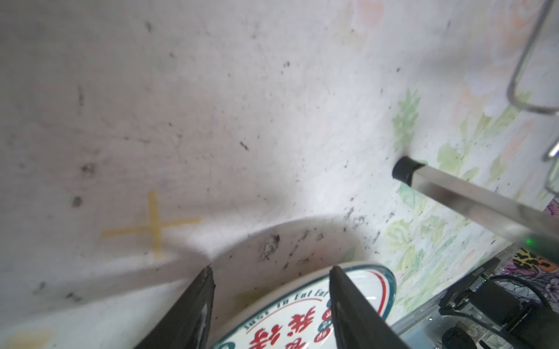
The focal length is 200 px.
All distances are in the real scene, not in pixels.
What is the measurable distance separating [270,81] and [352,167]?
0.07 meters

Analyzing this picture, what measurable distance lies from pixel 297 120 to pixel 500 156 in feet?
0.85

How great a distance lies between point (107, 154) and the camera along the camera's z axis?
63 millimetres

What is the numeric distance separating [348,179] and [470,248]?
362 millimetres

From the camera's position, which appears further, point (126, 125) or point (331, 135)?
point (331, 135)

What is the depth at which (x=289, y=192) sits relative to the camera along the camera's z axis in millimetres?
102

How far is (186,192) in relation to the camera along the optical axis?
79 mm

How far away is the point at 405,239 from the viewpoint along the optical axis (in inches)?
7.54

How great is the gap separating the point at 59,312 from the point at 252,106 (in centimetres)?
10.8

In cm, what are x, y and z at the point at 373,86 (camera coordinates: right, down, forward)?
(4.9, -3.8, 9.6)

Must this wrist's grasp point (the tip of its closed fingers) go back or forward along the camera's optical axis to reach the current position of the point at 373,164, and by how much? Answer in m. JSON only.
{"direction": "forward", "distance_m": 0.026}

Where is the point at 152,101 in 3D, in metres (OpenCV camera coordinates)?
(-0.038, -0.020, 0.062)

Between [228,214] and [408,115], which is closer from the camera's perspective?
[228,214]

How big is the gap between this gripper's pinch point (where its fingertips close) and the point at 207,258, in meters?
0.03

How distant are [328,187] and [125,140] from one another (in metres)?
0.10

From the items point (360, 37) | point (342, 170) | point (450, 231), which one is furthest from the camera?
point (450, 231)

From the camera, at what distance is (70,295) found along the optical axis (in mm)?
76

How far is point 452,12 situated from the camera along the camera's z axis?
0.10 meters

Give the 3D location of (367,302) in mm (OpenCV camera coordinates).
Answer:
(35, 47, 73)

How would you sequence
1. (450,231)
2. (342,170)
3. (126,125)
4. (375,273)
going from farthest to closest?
1. (450,231)
2. (375,273)
3. (342,170)
4. (126,125)

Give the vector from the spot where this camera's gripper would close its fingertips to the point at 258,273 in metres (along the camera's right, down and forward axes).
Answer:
(-0.009, 0.009, 0.023)

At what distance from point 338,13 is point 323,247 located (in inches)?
4.88

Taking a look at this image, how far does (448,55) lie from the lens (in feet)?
0.36

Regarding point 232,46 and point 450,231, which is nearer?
point 232,46

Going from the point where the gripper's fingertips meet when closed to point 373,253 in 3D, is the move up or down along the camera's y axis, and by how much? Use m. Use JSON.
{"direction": "down", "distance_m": 0.020}

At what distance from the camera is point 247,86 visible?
7.2 centimetres

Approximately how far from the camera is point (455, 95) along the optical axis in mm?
127
